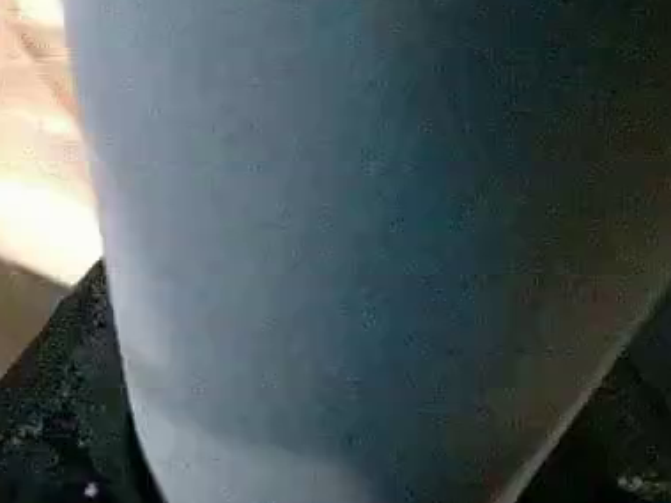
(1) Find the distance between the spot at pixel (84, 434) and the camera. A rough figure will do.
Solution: 0.07 m
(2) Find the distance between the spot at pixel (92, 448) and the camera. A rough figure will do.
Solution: 0.07 m
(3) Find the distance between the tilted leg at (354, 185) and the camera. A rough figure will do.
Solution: 0.05 m
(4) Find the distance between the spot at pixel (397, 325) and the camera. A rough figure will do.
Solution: 0.05 m
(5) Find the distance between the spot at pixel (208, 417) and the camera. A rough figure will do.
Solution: 0.06 m
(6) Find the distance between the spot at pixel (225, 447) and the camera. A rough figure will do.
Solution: 0.06 m
